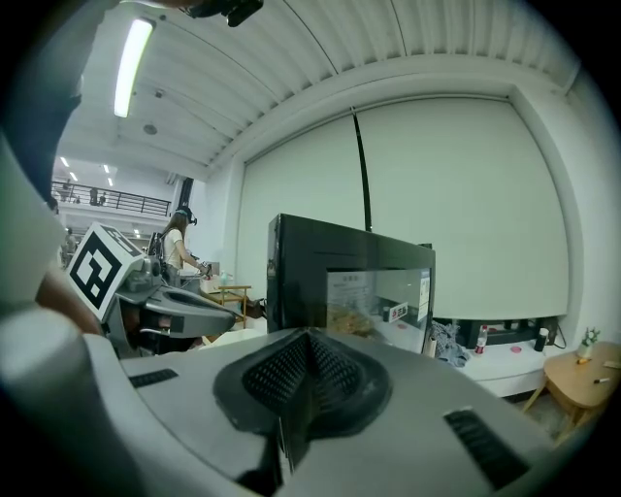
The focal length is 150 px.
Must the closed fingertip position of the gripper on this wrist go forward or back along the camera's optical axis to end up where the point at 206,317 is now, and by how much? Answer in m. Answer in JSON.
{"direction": "forward", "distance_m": 0.023}

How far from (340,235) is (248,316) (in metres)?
1.830

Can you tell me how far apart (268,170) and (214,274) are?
1.562 meters

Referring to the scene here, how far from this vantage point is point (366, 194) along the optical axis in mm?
1080

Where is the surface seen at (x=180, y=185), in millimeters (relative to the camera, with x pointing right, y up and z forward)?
(-4703, 2402, 4049)

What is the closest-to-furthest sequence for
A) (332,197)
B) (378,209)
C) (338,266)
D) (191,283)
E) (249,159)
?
(338,266) < (378,209) < (332,197) < (191,283) < (249,159)

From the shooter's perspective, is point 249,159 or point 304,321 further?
point 249,159

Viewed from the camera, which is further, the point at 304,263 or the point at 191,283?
the point at 191,283

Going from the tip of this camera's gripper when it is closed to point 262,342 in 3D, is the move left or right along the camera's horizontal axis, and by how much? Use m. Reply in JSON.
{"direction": "left", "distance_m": 0.024}

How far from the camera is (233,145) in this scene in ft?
5.572

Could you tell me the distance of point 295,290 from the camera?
111 mm

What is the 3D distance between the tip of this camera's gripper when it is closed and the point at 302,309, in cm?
0.9

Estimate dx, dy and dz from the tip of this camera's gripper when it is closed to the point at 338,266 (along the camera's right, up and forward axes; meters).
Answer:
(0.031, 0.040, 0.017)

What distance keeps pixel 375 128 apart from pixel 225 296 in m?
2.144

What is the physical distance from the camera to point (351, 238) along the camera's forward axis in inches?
5.09

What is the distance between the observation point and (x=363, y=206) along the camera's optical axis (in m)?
1.088

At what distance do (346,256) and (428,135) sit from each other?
1479mm

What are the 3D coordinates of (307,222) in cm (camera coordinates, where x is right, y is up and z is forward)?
(-0.2, 2.3, 11.7)

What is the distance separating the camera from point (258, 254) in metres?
1.684

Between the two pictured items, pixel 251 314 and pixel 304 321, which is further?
pixel 251 314

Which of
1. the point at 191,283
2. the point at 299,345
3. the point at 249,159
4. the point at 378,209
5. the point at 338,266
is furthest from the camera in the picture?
the point at 249,159

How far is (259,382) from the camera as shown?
58 millimetres

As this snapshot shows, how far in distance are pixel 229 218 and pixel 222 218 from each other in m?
0.109

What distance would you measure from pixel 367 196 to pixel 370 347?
46.87 inches

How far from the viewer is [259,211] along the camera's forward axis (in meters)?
1.703

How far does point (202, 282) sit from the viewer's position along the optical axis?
4.627 ft

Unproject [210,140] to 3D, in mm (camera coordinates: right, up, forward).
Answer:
(-1496, 1669, 1624)
